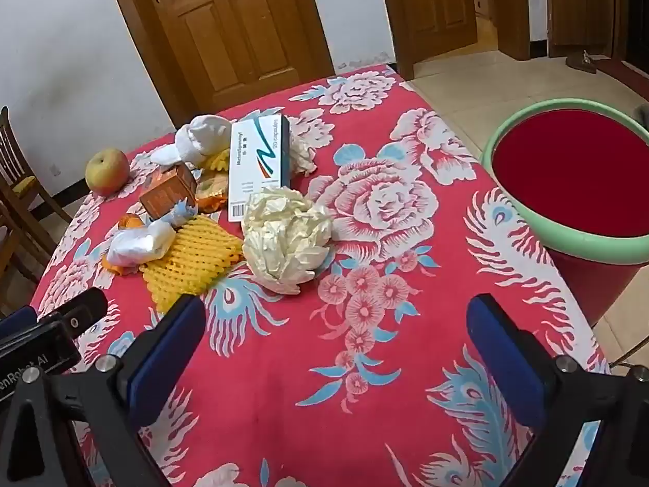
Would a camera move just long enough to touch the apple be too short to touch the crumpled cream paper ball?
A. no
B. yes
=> A
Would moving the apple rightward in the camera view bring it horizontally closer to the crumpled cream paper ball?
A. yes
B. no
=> A
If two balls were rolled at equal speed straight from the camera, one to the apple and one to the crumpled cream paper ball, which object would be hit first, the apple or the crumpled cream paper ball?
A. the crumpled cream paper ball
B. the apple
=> A
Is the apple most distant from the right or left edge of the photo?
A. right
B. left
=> A
